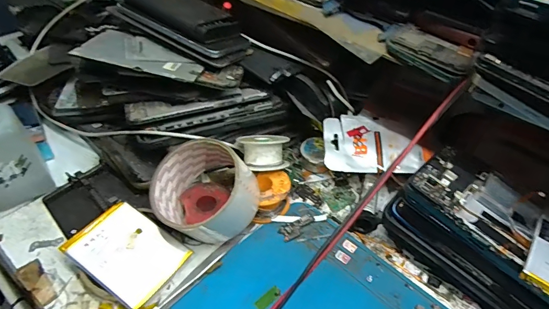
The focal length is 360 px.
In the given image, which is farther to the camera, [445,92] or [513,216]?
[445,92]

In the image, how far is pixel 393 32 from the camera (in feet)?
1.05

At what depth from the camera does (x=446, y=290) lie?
0.30m

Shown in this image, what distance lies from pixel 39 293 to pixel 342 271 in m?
0.25

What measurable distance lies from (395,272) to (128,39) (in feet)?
1.19

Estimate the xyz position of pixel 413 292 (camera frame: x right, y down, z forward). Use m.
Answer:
(0.122, 0.120, 0.299)

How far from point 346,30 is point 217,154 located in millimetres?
168

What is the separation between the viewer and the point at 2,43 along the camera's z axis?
1.826 ft

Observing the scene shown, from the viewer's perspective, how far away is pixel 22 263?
1.045 feet

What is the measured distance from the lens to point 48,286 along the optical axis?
304 mm

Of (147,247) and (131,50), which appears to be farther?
(131,50)

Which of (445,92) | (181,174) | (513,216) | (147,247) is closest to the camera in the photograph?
(513,216)

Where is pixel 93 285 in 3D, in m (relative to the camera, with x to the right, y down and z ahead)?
(-0.148, 0.108, 0.297)

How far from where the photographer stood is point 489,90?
0.819ft

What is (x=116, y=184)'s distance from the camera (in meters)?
0.39

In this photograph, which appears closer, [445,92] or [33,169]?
[33,169]

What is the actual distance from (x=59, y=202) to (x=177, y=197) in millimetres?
119

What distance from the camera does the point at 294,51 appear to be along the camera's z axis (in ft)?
1.37

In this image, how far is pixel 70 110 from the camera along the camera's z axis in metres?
0.43

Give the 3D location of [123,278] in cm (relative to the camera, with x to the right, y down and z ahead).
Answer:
(-12.0, 9.9, 28.8)

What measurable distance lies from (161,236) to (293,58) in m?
0.24

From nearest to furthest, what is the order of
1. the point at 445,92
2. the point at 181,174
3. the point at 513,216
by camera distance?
the point at 513,216 < the point at 181,174 < the point at 445,92

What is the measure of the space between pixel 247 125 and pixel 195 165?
0.247 ft
